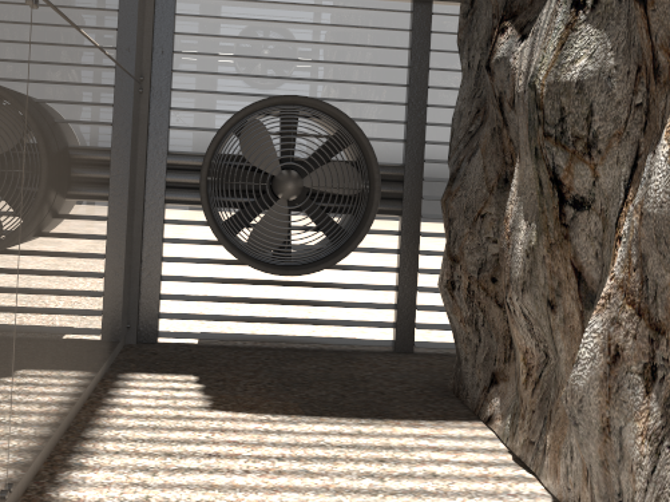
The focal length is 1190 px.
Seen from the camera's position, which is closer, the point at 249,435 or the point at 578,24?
the point at 578,24

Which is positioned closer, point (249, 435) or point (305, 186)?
point (249, 435)

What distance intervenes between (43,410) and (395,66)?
20.4 ft

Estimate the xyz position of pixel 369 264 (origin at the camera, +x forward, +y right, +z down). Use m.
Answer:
(12.08, 0.36, 0.13)

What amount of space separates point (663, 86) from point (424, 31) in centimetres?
673

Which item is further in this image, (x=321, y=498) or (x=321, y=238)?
(x=321, y=238)

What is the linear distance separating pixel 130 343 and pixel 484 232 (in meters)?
4.36

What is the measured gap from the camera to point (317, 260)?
10.9 meters

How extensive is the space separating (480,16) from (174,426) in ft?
13.9

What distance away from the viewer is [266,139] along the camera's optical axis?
10.9 metres

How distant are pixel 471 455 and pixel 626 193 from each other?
8.22ft

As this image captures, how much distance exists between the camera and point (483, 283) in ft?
29.0

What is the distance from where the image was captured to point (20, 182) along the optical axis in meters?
5.52

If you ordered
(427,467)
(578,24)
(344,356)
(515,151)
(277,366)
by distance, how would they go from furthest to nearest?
(344,356)
(277,366)
(515,151)
(427,467)
(578,24)

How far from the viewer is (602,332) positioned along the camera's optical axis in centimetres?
555

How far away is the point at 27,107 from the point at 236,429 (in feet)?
10.6

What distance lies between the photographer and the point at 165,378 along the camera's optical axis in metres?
9.92

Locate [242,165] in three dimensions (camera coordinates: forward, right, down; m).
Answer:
(11.79, -0.92, -0.85)

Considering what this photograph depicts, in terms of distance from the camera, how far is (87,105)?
25.2 ft

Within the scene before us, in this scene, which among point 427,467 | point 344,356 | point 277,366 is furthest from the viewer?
point 344,356

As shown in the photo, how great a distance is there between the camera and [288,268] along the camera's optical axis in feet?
35.1

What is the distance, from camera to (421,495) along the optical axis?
21.7 feet

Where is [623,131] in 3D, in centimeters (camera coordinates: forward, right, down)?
(585, 144, -59)
